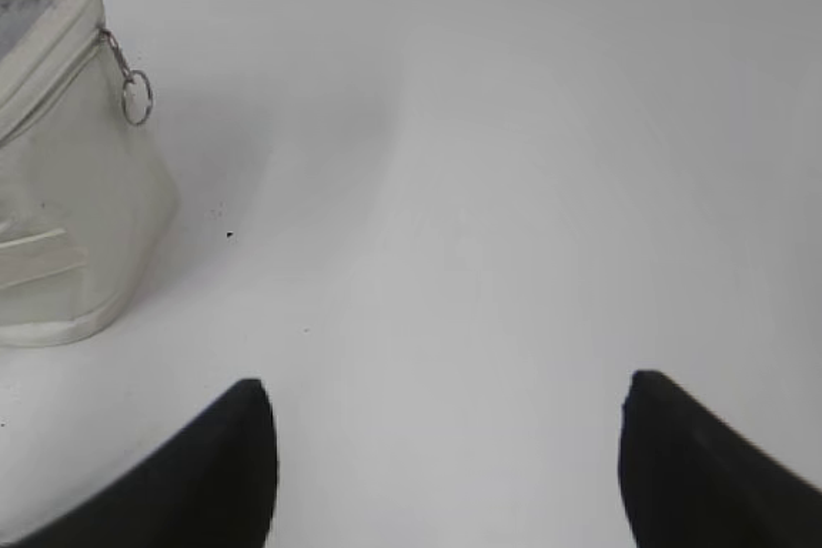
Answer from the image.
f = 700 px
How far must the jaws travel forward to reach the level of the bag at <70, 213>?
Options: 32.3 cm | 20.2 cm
20.2 cm
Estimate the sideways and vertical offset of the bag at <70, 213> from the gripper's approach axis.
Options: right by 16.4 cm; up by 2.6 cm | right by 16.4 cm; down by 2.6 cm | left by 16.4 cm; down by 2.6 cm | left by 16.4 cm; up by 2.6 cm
left by 16.4 cm; down by 2.6 cm
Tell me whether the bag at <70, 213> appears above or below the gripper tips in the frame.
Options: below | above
above
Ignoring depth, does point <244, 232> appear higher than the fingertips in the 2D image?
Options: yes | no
yes
